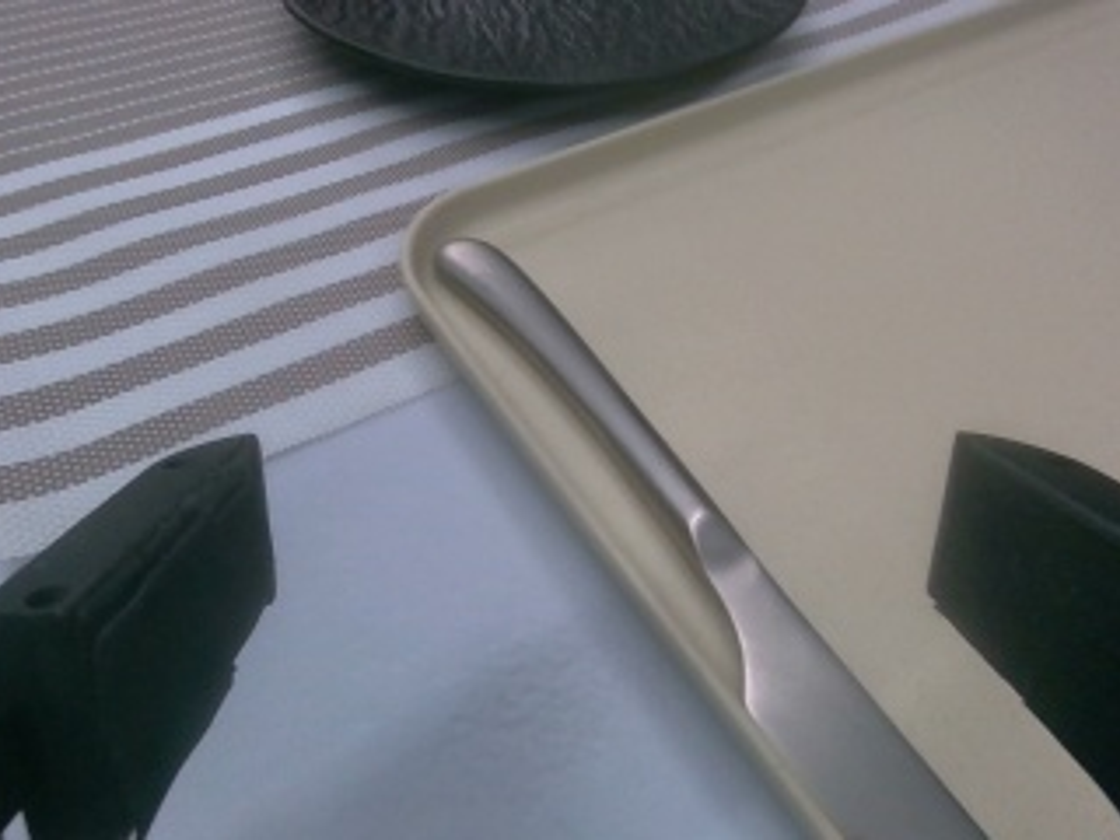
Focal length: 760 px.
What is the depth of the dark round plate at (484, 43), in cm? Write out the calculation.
Physical span ≈ 14.3 cm
Edge pixels: (341, 43), (757, 43)
Apparent span = 757 - 341 = 416 px
Distance from the camera = focal length * physical span / apparent span = 760 * 14.3 / 416 = 26.1 cm
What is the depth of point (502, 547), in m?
0.165
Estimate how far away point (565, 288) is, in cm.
21.0
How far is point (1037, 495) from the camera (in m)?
0.077
